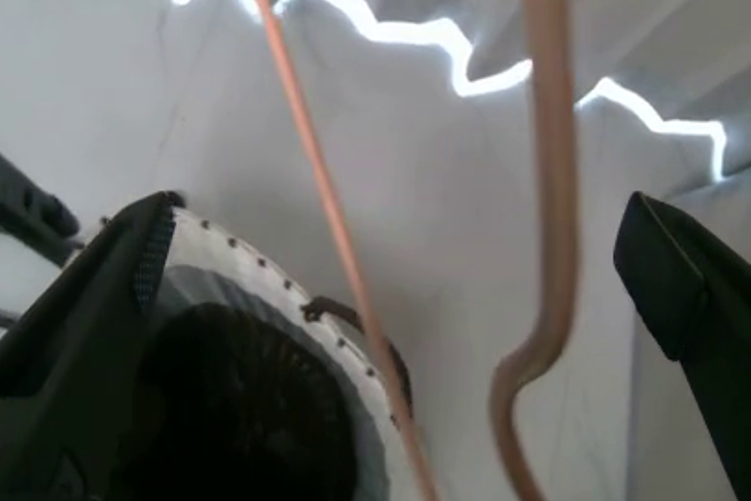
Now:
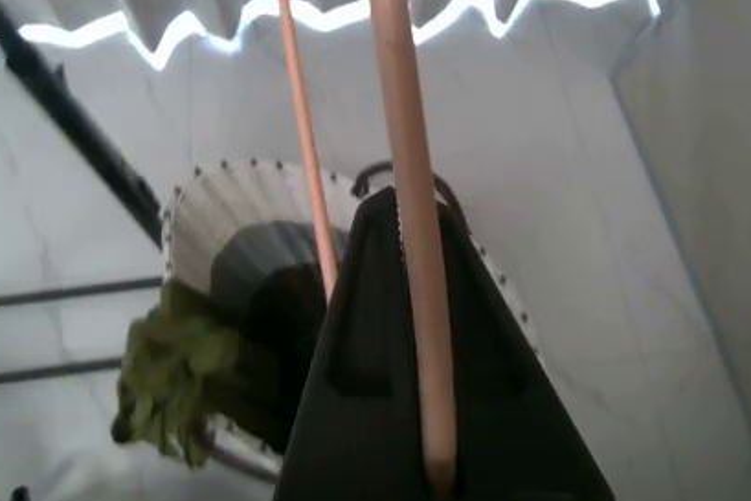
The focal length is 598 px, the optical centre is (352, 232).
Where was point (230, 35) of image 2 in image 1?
[270, 1]
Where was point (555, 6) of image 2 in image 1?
[620, 113]
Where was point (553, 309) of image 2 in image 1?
[479, 437]
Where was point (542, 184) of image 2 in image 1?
[525, 300]
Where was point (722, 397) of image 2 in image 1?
out of view
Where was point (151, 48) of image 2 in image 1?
out of view
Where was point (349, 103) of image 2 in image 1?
[365, 129]
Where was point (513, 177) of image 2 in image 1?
[499, 280]
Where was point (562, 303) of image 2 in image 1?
[491, 435]
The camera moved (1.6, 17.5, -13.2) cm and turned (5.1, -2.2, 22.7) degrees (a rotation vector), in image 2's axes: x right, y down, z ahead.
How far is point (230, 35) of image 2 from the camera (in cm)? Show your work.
In image 1: (270, 1)
Lens distortion: small
With the camera's turn undone = (270, 1) rotated by (-5.1, 2.2, -22.7) degrees = (225, 103)
Shift in y = 103 − 35 = 68 px
Pixels from centre = 103 − 232 = -129 px
Depth = (focal length × move down − pixels from centre × move ahead) / shift = (598 × 17.5 − (-129) × (-13.2)) / 68 = (10465 − 1702.8) / 68 = 8762.2 / 68 = 128.9 cm
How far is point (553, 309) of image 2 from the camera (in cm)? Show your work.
In image 1: (479, 437)
Lens distortion: small
With the camera's turn undone = (479, 437) rotated by (-5.1, 2.2, -22.7) degrees = (590, 426)
Shift in y = 426 − 309 = 117 px
Pixels from centre = 426 − 232 = 194 px
Depth = (focal length × move down − pixels from centre × move ahead) / shift = (598 × 17.5 − 194 × (-13.2)) / 117 = (10465 − (-2560.8)) / 117 = 13025.8 / 117 = 111.3 cm
